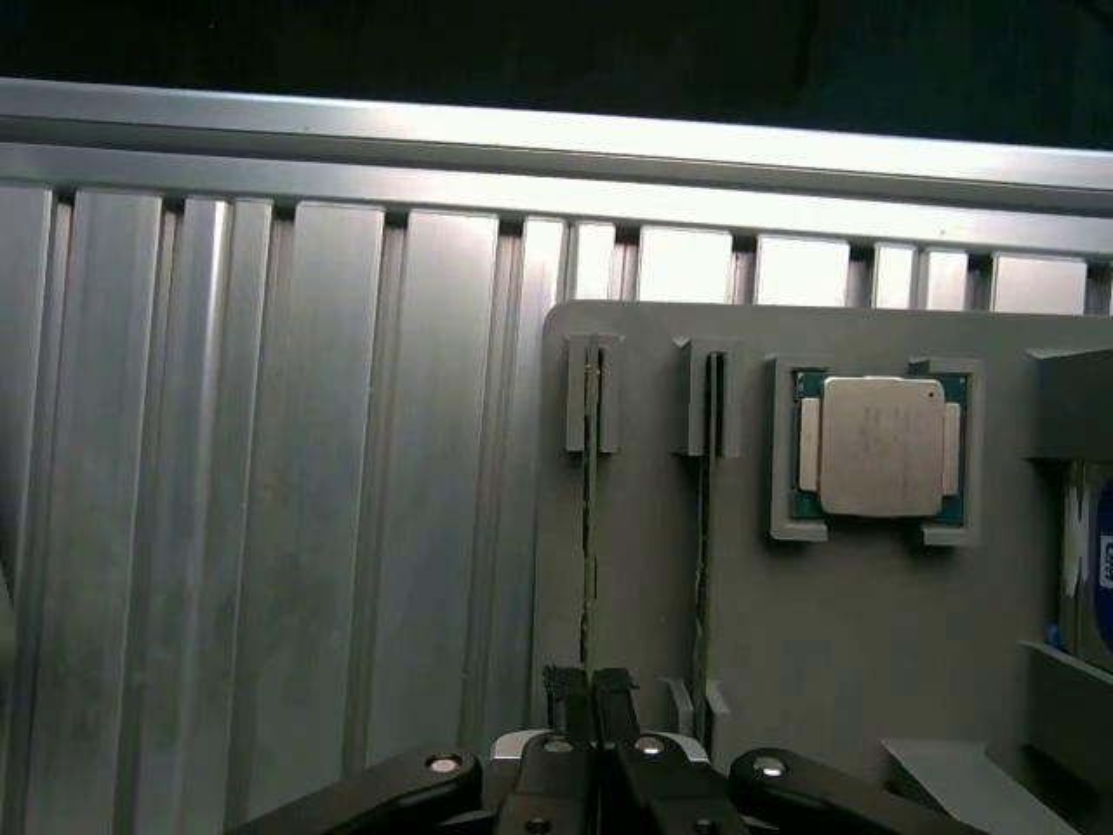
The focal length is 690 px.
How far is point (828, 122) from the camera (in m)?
1.064
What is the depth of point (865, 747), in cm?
22.1
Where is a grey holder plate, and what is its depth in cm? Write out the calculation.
Position in the image: (863, 635)
Opposite edges: (540, 532), (1058, 549)
Apparent size = √((1058 - 540)² + (549 - 532)²) = 518 px
True size ≈ 16.9 cm
Depth = focal length × true size / apparent size = 690 × 16.9 / 518 = 22.5 cm
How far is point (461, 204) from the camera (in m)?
0.234
